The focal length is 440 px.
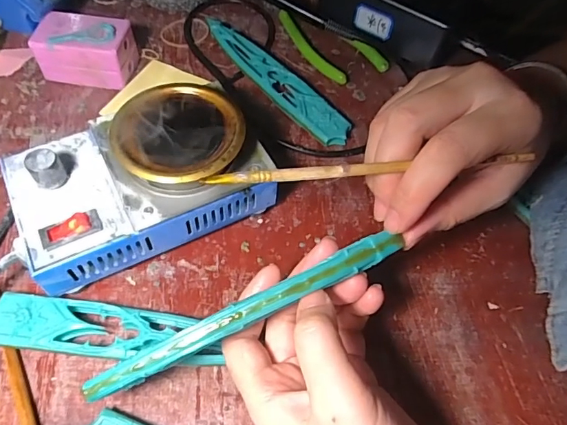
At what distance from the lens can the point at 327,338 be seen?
0.188 m

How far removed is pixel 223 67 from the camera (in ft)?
1.291

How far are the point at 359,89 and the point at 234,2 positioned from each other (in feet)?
0.538

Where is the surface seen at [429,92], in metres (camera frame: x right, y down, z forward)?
(0.070, -0.057, 0.210)

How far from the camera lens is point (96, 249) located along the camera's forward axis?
24.6 centimetres

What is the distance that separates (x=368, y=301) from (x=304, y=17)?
294mm

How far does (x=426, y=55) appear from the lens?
15.90 inches

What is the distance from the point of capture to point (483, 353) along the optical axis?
0.269m

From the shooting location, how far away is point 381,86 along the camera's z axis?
0.391 meters

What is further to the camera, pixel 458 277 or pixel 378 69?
pixel 378 69

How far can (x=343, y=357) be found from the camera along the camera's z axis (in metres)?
0.184

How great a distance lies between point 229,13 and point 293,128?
0.523ft

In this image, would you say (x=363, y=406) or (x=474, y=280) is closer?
(x=363, y=406)

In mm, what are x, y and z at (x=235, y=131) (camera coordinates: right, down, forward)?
(-29, -49, 267)

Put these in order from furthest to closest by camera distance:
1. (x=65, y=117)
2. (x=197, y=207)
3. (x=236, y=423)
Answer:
(x=65, y=117) → (x=197, y=207) → (x=236, y=423)

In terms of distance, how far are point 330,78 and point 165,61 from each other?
14.7 centimetres

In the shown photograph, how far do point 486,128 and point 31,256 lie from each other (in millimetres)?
239

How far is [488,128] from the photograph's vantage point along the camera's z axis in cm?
19.5

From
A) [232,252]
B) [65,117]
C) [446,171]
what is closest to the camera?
[446,171]

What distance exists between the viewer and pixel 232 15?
432mm

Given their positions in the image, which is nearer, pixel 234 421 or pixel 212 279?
pixel 234 421

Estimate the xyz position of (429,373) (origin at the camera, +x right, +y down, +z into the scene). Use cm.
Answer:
(8.6, 9.6, 26.1)

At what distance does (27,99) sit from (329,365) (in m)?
0.326
